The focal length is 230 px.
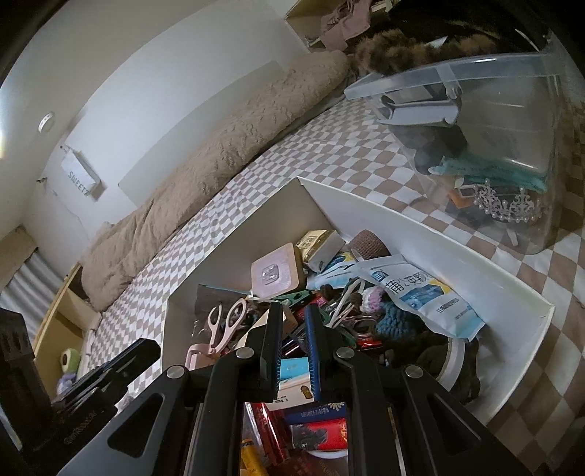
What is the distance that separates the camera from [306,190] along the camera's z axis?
11.93 inches

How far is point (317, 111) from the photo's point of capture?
2.782 feet

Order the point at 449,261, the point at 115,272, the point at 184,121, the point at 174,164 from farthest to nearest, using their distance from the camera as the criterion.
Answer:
1. the point at 174,164
2. the point at 184,121
3. the point at 115,272
4. the point at 449,261

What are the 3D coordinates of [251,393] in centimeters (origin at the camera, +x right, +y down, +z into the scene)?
(-1.5, 4.7, 6.4)

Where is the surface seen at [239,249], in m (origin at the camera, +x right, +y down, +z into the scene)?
(-0.076, -0.003, 0.305)

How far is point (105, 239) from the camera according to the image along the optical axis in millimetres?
899

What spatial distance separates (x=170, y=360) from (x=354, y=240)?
0.797 feet

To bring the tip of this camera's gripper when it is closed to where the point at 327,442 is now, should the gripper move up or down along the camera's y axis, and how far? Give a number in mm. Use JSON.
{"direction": "down", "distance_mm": 90}

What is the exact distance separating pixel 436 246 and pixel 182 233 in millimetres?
908

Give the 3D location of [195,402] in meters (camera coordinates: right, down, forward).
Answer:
(-0.034, 0.052, 0.060)

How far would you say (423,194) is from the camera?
0.298 metres

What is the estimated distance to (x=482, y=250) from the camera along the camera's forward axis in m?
0.194

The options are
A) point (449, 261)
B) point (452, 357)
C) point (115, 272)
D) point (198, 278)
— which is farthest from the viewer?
point (115, 272)

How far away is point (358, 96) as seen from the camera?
0.200 m

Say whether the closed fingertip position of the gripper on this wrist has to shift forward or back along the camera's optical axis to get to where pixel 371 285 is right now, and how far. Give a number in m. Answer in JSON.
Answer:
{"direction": "forward", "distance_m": 0.057}

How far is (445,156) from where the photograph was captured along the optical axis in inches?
7.52

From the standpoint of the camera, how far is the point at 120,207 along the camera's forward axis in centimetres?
102.3

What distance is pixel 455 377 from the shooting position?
0.092 metres

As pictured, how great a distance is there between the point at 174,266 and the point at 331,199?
618mm

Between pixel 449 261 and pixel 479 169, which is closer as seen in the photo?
pixel 449 261

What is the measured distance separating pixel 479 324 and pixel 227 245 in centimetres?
29.1

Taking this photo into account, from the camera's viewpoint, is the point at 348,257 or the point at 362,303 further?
the point at 348,257

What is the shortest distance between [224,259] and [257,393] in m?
0.256

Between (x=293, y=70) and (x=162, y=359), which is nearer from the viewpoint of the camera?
(x=162, y=359)

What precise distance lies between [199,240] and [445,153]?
693 mm

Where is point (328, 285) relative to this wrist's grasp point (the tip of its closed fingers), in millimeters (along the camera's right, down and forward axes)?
(32, -4, 88)

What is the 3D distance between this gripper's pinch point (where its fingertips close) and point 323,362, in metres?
0.058
